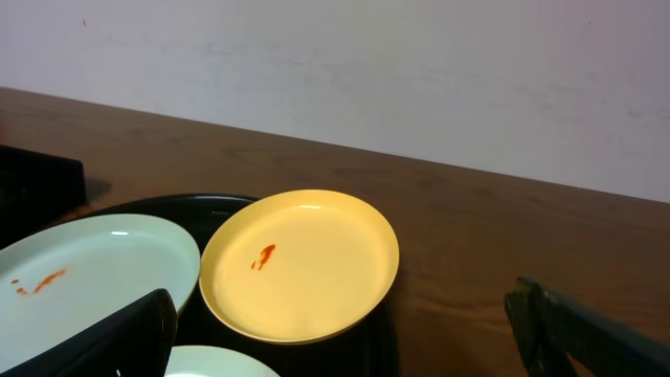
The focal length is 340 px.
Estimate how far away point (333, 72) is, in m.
0.584
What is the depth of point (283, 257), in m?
0.334
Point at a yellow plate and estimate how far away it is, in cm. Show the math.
Location: (298, 270)
Endpoints: (201, 266), (397, 266)
Apparent size = 397 - 201 = 196 px
Physical size: about 17.5 cm
Depth = focal length * physical size / apparent size = 340 * 17.5 / 196 = 30.4 cm
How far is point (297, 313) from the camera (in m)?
0.284
